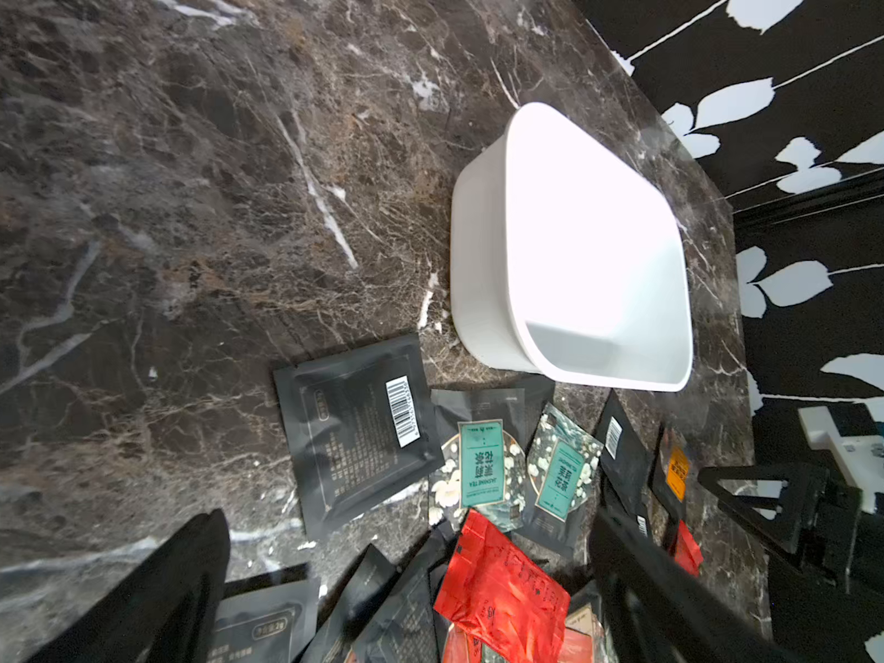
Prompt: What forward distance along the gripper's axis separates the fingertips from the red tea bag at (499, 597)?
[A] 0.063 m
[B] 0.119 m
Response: [A]

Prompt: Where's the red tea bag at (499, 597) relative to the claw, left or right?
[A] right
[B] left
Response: [A]

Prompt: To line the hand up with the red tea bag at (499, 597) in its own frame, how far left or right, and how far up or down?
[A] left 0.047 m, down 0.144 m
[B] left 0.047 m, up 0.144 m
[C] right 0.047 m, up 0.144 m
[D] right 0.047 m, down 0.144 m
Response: [D]

